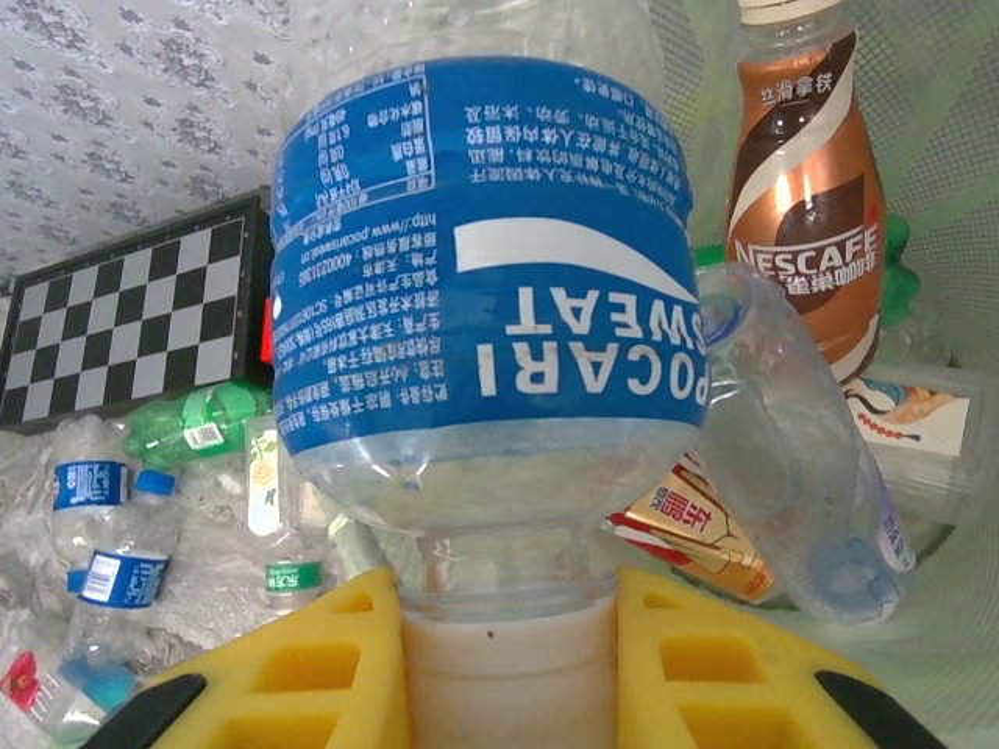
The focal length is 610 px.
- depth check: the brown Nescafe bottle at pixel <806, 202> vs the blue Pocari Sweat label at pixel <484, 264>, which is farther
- The brown Nescafe bottle
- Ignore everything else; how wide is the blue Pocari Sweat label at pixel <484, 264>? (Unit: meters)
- 0.057 m
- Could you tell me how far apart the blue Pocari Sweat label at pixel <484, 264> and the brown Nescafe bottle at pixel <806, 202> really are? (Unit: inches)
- 7.3 in
